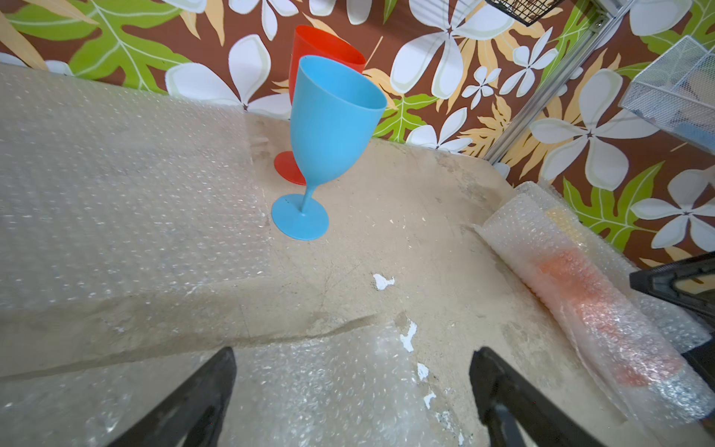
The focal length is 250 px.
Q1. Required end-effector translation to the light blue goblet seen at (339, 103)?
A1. Left: 12 millimeters; up: 77 millimeters; forward: 142 millimeters.

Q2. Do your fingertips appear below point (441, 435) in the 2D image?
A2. No.

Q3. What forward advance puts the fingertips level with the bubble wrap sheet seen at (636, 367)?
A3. 139 millimeters.

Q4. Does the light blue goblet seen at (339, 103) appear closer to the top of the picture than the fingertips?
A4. Yes.

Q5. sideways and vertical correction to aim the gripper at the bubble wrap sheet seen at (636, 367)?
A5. Right: 352 millimeters; down: 207 millimeters.

